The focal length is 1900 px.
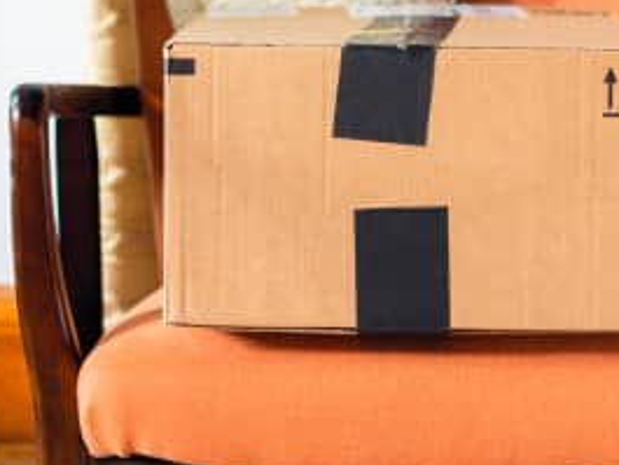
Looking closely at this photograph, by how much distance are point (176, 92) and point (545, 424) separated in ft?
1.26

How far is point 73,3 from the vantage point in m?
2.32

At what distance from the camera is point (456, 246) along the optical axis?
147 cm

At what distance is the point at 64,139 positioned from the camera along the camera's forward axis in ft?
6.09

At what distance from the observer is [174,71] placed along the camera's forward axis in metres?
1.46

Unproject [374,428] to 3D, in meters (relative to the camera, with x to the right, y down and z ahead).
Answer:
(0.05, 0.15, 1.49)

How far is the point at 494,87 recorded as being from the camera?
145cm

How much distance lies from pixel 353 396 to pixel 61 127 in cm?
52

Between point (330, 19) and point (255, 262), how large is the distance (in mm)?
251

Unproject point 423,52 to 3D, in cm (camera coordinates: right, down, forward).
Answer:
(9, -14, 145)

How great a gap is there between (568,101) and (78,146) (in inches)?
23.5

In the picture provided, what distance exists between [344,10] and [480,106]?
29cm

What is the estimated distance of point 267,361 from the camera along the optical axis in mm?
1501

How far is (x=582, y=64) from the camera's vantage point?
1.44 metres

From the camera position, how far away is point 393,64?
1447mm

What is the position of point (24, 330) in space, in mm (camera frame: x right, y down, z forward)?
(-232, 80, 1570)

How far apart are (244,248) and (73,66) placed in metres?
0.90

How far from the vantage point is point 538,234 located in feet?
4.82
